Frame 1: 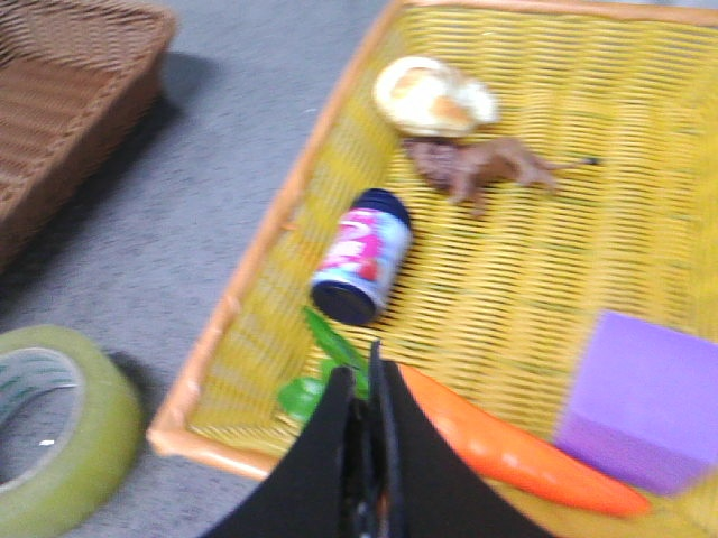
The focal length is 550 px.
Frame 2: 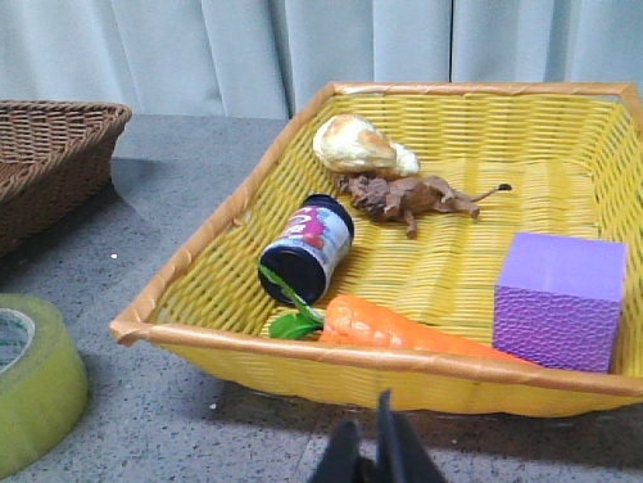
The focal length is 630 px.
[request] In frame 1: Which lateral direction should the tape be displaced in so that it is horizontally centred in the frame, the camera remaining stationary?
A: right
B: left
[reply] A
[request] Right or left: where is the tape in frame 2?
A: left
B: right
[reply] A
